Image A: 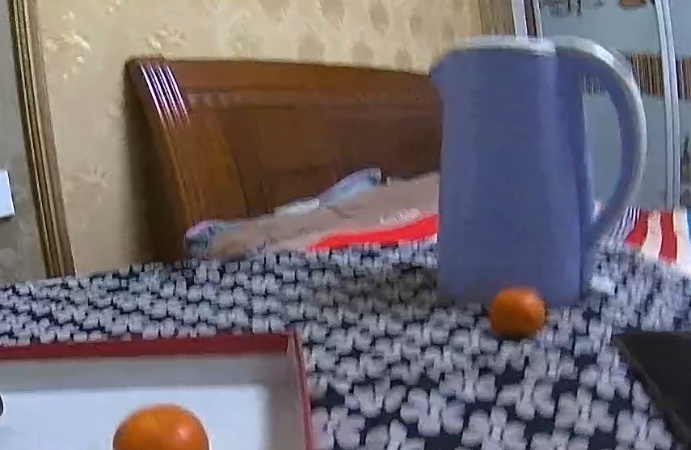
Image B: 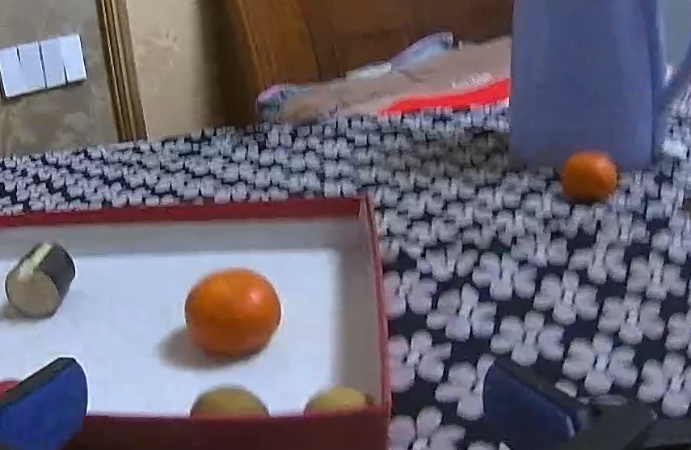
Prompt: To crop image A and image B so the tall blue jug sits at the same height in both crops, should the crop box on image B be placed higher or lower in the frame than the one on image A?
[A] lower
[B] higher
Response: [B]

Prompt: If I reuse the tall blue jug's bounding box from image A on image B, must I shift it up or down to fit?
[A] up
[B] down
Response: [A]

